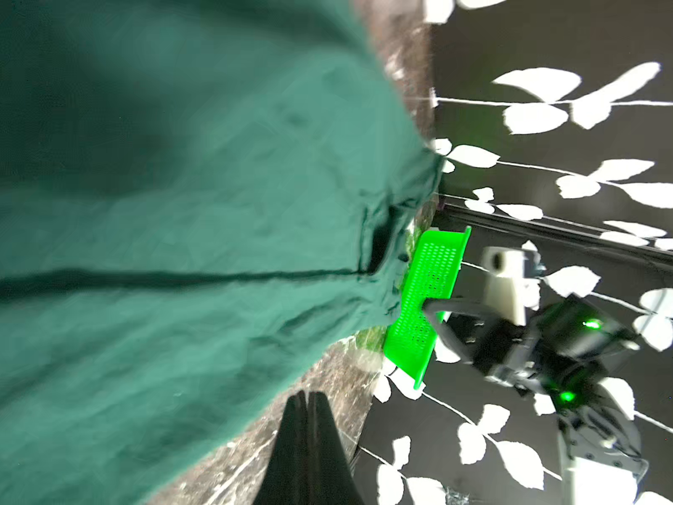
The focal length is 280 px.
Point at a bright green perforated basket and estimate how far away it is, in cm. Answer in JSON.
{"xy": [432, 272], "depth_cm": 65.0}
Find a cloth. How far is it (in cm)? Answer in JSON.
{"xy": [102, 221], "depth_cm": 9.9}
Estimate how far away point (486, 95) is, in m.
0.436
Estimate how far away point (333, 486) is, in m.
0.059
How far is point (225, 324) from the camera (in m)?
0.161
